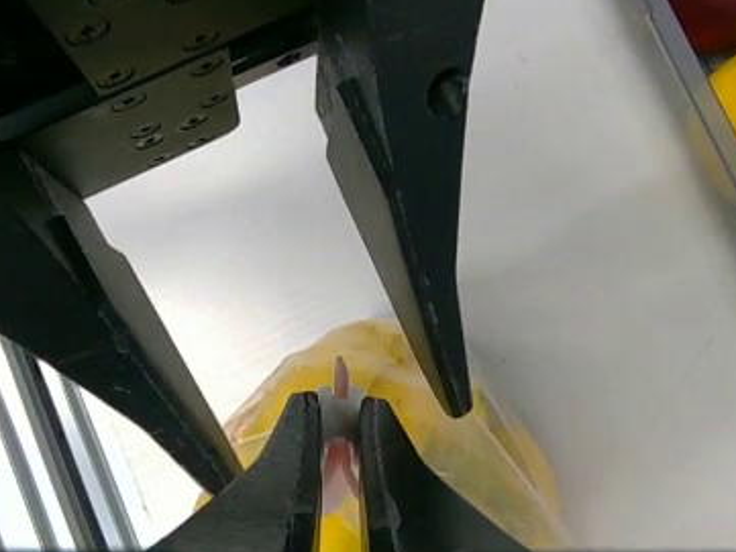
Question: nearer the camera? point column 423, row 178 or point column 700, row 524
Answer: point column 423, row 178

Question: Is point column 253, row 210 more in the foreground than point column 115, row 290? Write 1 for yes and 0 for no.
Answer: 0

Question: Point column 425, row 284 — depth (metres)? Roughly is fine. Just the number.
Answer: 0.15

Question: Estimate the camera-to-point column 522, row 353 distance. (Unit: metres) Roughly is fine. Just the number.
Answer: 0.43

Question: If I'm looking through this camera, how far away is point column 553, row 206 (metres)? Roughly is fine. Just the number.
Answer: 0.44

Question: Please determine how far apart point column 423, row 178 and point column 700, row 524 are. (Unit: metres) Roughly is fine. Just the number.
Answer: 0.35

